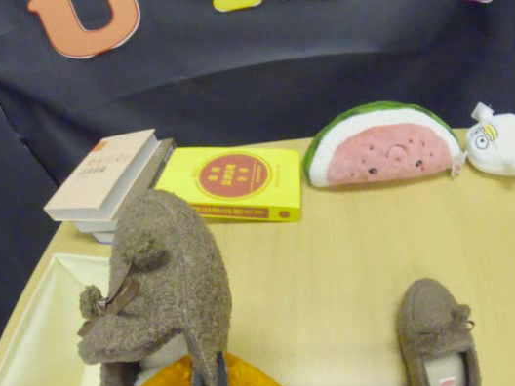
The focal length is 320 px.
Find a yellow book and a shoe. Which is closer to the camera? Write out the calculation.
Yellow book: at (239, 182), depth ≈ 56.6 cm
Shoe: at (434, 326), depth ≈ 25.2 cm
Comparison: 25.2 < 56.6
Answer: shoe
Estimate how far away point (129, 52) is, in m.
0.696
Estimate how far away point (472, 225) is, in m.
0.412
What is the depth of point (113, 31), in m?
0.649
